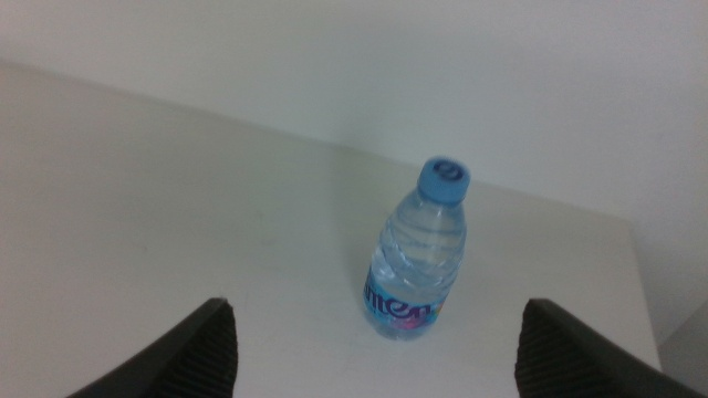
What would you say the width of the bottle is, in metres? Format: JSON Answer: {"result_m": 0.059}
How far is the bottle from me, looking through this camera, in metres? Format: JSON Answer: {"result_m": 0.336}
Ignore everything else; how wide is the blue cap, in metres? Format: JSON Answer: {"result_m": 0.028}
